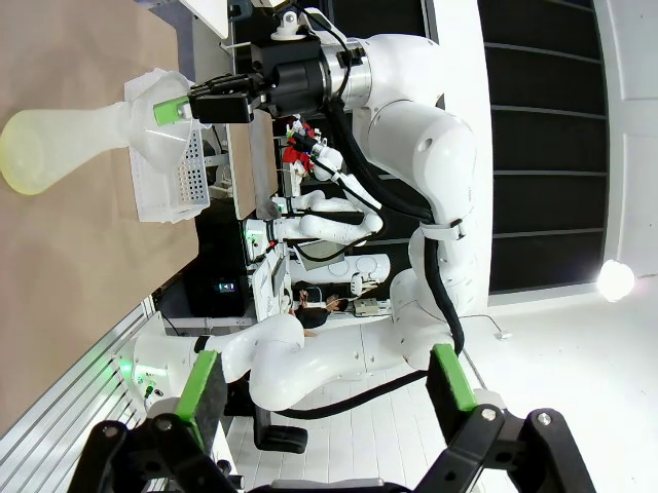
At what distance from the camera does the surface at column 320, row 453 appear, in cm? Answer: 242.6 centimeters
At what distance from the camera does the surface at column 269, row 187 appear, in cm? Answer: 238.2 centimeters
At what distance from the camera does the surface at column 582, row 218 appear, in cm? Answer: 439.3 centimeters
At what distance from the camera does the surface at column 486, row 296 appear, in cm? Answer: 451.4 centimeters
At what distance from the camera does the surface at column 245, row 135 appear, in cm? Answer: 188.9 centimeters
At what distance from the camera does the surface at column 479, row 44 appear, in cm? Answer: 373.7 centimeters
